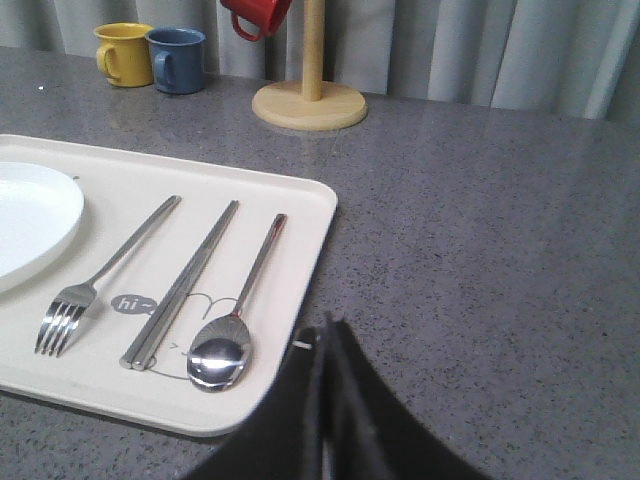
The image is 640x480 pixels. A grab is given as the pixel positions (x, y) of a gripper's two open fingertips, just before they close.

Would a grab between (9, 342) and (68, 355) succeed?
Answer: No

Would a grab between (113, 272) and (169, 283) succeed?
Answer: No

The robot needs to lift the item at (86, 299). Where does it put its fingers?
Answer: [[40, 313], [103, 324]]

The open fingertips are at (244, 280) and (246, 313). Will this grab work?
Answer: No

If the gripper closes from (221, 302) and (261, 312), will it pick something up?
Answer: Yes

